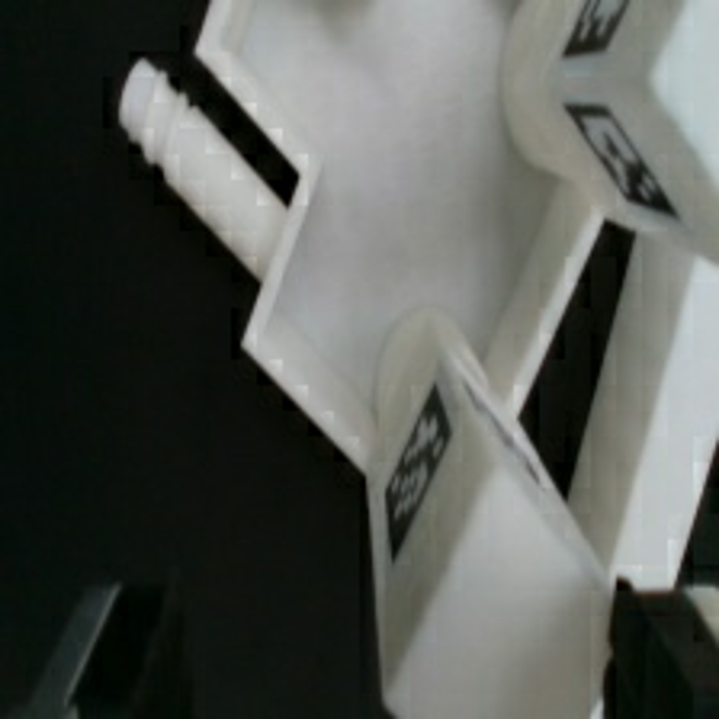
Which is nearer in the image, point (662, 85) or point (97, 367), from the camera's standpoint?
point (662, 85)

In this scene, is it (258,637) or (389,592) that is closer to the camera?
(389,592)

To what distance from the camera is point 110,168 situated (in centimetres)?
15.7

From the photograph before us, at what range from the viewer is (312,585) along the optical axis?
0.181 m

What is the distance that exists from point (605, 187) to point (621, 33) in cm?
3.9

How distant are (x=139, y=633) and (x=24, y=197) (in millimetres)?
122

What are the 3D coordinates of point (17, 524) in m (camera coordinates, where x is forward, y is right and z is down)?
(0.173, -0.118, 0.033)

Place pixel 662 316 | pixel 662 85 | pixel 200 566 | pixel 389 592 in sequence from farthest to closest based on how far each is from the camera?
pixel 200 566
pixel 662 316
pixel 389 592
pixel 662 85

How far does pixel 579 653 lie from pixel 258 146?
0.390ft

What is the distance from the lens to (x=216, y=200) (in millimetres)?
142

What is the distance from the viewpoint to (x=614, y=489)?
0.504ft

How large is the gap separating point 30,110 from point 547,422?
0.572 ft

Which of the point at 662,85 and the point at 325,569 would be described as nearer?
the point at 662,85

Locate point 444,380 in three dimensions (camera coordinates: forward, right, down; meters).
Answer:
(0.113, 0.018, 0.003)

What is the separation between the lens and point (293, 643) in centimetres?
18.4

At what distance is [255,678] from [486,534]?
5.15 inches

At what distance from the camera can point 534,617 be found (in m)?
0.082

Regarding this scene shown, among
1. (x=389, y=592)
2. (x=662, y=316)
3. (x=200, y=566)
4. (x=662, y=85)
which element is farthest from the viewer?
(x=200, y=566)

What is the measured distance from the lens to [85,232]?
0.524 ft

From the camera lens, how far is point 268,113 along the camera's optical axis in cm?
13.1

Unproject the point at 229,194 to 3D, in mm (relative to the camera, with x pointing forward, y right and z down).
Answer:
(142, -38, -25)

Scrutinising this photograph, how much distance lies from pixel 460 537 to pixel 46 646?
167 mm

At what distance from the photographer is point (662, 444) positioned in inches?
5.79
